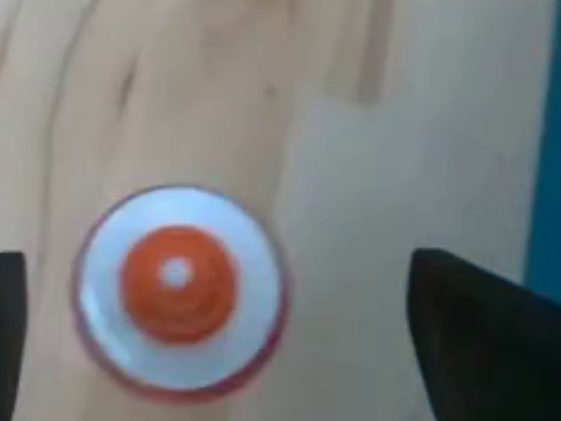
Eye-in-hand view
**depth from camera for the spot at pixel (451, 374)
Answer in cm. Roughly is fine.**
~10 centimeters

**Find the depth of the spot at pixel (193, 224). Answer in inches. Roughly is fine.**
~4 inches

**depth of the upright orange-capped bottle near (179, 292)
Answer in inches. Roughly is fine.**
~4 inches

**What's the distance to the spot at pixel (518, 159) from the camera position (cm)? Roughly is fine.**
~21 centimeters

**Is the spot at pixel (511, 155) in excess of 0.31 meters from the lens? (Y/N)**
N

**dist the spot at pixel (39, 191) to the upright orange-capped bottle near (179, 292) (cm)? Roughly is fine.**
~11 centimeters

